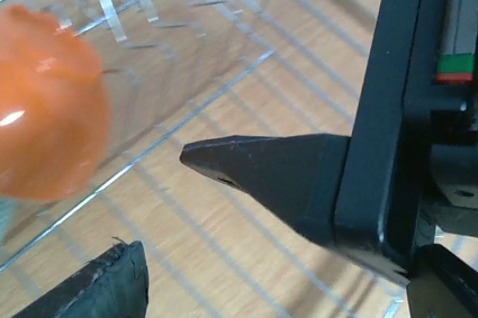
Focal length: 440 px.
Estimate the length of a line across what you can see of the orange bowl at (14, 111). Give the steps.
True size ≈ 9.4 cm
Edge pixels: (12, 7), (12, 197)
Apparent size = 197 − 7 = 190 px
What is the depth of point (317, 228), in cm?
7.6
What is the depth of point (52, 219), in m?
0.288
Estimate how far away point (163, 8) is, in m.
0.396
